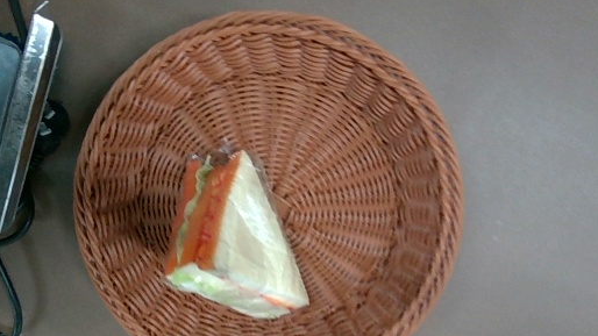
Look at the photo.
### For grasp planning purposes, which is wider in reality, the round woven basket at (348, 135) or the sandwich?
round woven basket

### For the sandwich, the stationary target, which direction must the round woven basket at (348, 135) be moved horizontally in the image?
left

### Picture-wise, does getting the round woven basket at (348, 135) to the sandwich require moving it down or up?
down

